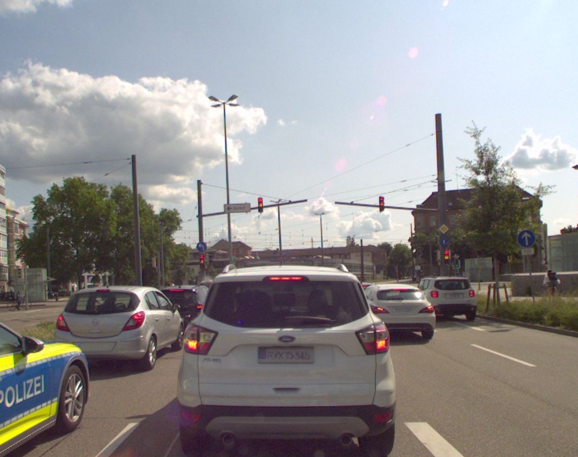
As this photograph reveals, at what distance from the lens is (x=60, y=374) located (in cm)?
437

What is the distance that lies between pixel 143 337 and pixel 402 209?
22.8 meters

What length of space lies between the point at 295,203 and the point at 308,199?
2873 millimetres

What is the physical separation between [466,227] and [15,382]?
1995cm

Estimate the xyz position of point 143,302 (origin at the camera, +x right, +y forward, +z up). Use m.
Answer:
(-2.63, 8.64, -1.30)

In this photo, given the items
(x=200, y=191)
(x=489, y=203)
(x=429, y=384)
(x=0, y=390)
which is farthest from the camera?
(x=200, y=191)

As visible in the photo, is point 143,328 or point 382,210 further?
point 382,210

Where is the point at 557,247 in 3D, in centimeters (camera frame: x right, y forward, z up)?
(2070, 3971, -157)

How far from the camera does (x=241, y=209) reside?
2816 cm

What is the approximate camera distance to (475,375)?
782 cm

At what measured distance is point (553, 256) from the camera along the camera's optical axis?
4002 centimetres

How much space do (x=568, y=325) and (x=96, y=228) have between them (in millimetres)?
73787

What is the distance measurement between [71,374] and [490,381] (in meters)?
5.87

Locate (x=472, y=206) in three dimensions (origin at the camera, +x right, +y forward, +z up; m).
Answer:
(7.63, 21.44, 0.83)

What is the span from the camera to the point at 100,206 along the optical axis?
76.3 meters

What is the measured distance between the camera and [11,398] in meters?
3.63

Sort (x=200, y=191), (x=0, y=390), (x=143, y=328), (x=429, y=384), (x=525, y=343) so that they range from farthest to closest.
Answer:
(x=200, y=191)
(x=525, y=343)
(x=143, y=328)
(x=429, y=384)
(x=0, y=390)

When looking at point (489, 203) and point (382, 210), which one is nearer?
point (489, 203)

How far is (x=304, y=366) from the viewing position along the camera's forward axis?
357cm

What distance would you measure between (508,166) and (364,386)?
714 inches

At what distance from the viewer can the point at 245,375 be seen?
358 cm

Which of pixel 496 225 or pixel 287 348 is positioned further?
pixel 496 225

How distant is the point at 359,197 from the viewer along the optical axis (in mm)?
31144
